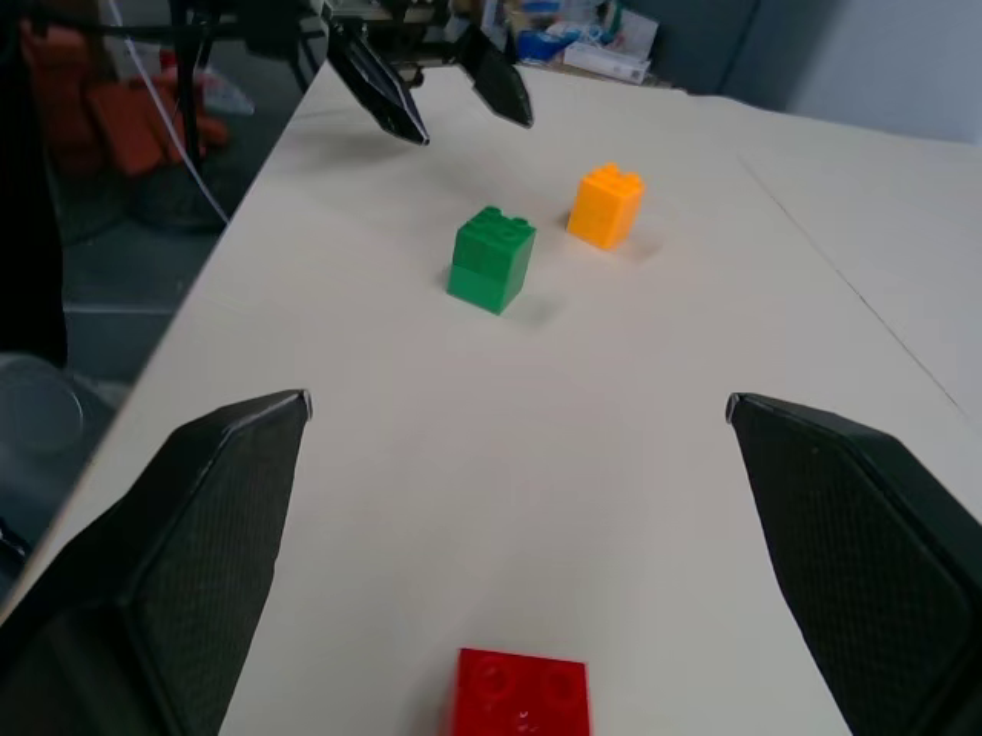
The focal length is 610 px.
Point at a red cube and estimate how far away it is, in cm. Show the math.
Pixel: (522, 695)
Endpoints: (454, 692), (588, 692)
Size in the image = 588 - 454 = 134 px
Actual size ≈ 3.0 cm
Distance = focal length * actual size / size in the image = 610 * 3.0 / 134 = 13.7 cm
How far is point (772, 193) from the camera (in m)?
0.497
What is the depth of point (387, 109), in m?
0.329
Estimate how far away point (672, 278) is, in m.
0.362
